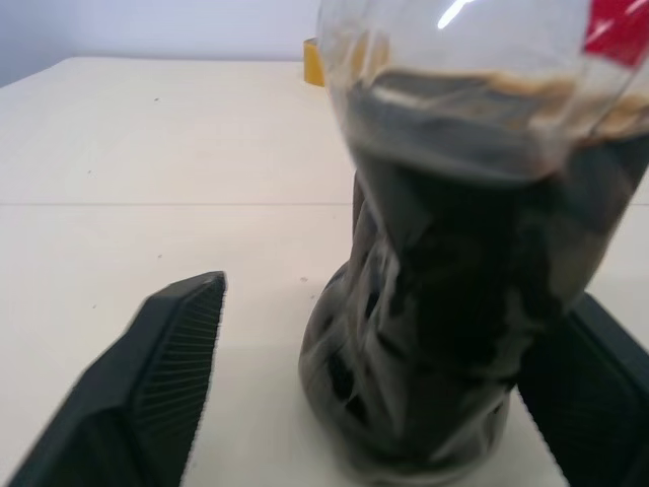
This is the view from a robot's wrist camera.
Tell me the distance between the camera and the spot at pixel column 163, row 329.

Approximately 3 in.

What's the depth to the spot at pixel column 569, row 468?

Around 3 in.

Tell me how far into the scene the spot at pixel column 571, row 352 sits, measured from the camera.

Roughly 3 in from the viewpoint.

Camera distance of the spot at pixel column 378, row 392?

3 in, roughly.

